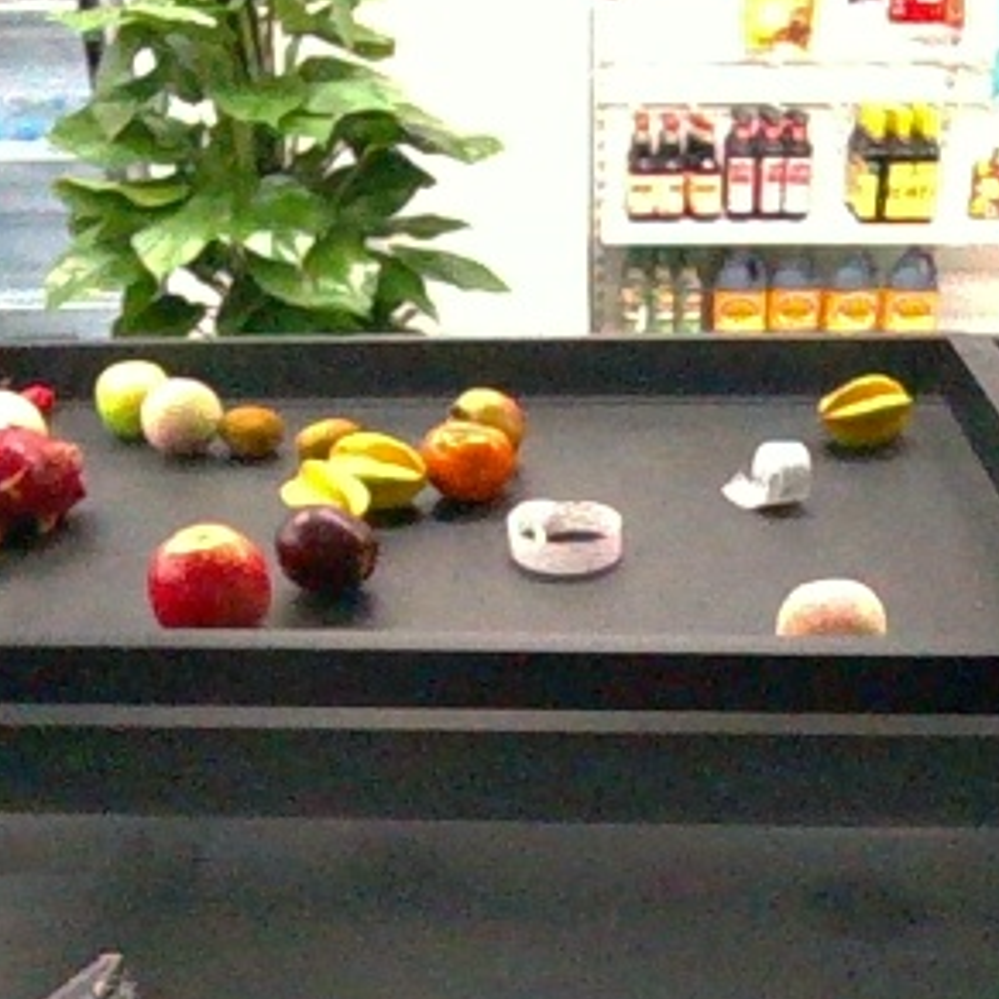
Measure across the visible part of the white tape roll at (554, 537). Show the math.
Real size ≈ 9.6 cm
Edge pixels: (509, 540), (619, 540)
Size in pixels = 619 - 509 = 110 px
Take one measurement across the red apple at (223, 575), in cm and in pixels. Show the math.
Real size ≈ 8.9 cm
Edge pixels: (149, 575), (269, 575)
Size in pixels = 269 - 149 = 120 px
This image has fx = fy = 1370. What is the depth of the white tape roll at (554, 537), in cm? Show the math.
Distance from the camera = focal length * real size / size in pixels = 1370 * 9.6 / 110 = 119.6 cm
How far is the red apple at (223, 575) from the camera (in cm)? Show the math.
Distance from the camera = focal length * real size / size in pixels = 1370 * 8.9 / 120 = 101.6 cm
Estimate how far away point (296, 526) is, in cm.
111.9
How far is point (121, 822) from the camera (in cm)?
86.7
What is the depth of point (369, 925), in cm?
78.1
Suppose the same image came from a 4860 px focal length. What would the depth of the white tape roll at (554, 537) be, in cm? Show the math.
Distance from the camera = focal length * real size / size in pixels = 4860 * 9.6 / 110 = 424.1 cm
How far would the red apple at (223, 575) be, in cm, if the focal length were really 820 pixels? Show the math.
Distance from the camera = focal length * real size / size in pixels = 820 * 8.9 / 120 = 60.8 cm
